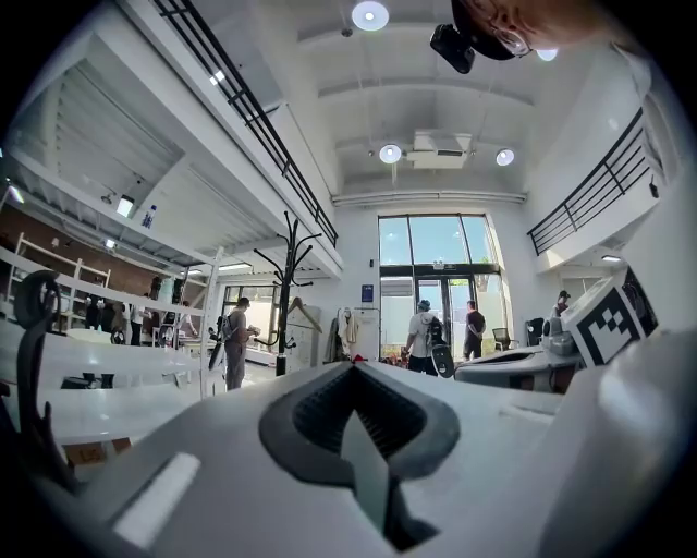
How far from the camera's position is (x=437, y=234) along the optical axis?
4.188 m

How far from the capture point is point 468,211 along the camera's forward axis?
4.102 m

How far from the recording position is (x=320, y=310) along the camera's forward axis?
13.457ft

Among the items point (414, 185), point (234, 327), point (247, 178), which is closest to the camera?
point (247, 178)

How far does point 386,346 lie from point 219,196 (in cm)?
424.9

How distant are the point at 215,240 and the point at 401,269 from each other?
433.2 cm

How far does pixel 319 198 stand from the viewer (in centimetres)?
372.1

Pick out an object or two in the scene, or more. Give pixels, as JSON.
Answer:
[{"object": "wooden hanger", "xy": [297, 303]}]

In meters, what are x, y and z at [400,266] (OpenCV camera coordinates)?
(1.329, -0.305, 4.155)

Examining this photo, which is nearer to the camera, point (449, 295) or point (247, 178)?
point (247, 178)

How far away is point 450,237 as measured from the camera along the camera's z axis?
13.464 feet

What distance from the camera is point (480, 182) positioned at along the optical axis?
12.206 feet

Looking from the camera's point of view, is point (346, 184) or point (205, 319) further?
point (346, 184)

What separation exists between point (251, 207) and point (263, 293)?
3.670 m

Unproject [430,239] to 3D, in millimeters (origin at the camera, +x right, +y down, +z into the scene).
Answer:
(2249, -1076, 4193)

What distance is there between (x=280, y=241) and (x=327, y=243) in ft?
3.027

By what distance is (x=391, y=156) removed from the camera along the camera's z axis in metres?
3.153

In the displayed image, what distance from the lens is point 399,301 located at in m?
3.988
